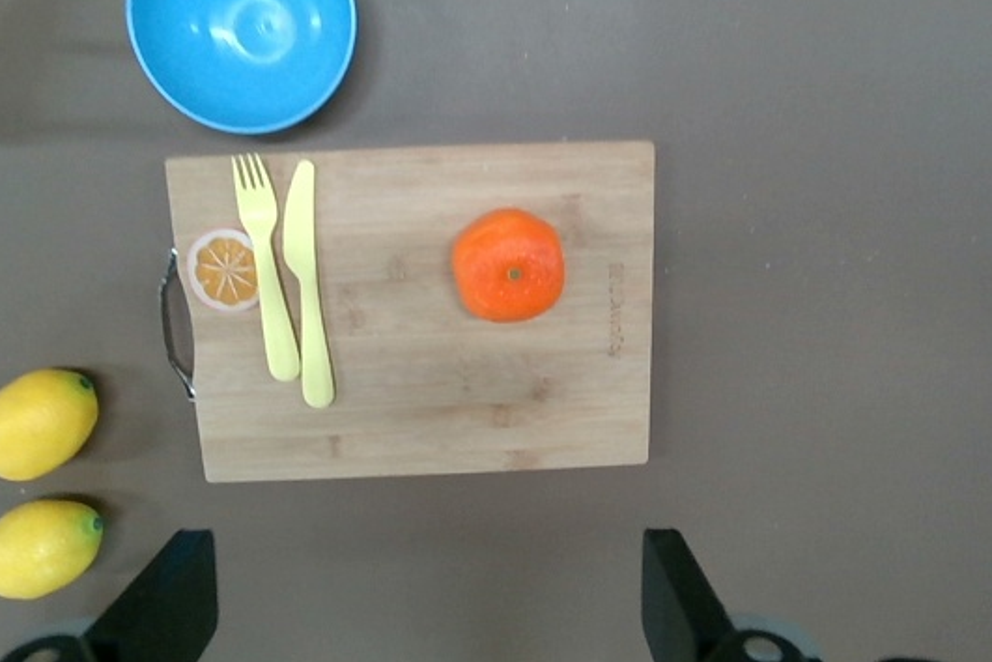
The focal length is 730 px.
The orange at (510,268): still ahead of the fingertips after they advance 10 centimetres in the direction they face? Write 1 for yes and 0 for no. 1
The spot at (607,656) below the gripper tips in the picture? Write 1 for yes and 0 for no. 1.
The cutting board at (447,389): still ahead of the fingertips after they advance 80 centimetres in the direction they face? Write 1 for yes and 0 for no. 0
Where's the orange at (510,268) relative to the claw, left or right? Right, that's it.
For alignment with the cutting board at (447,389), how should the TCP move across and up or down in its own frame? Move 1.1 centimetres left and 5.4 centimetres down.
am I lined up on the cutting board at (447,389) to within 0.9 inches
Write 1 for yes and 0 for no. 0
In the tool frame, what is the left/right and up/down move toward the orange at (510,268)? Move 3.1 centimetres right and 4.0 centimetres up.
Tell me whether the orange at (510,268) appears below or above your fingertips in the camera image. The orange at (510,268) appears above the fingertips in the camera image.
